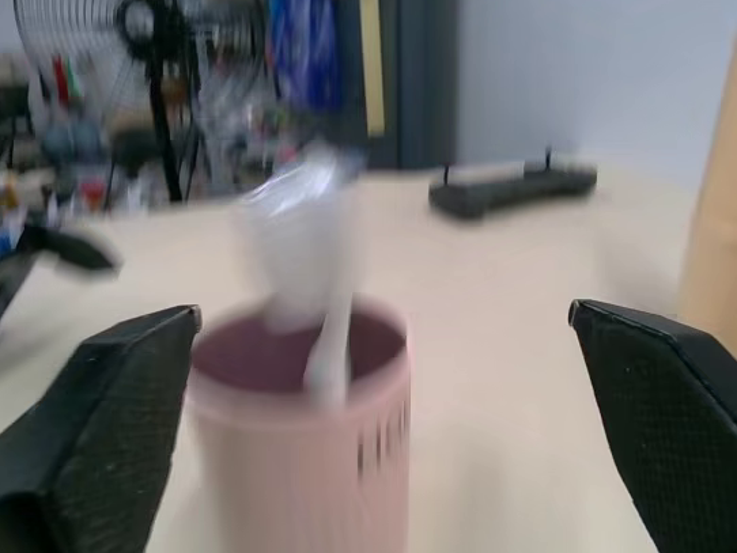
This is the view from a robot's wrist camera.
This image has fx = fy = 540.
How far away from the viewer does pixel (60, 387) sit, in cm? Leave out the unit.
6.7
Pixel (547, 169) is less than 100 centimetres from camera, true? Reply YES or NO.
YES
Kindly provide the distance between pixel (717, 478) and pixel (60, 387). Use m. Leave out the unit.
0.081
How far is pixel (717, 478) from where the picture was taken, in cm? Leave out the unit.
6.2
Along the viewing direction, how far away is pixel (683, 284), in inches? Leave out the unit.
12.9
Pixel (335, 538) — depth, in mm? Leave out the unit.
171
